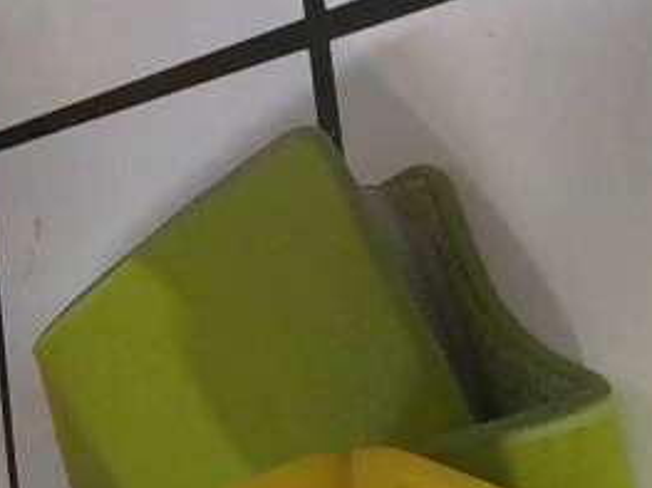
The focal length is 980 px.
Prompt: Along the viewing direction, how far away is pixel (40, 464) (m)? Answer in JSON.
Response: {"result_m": 0.188}

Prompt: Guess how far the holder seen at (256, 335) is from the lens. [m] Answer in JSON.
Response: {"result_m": 0.111}

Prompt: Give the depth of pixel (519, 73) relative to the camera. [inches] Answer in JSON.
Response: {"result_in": 4.1}

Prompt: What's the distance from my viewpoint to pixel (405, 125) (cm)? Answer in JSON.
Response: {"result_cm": 11.5}

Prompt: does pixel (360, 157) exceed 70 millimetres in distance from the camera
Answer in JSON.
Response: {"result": true}

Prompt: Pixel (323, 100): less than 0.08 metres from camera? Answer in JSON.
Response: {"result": false}

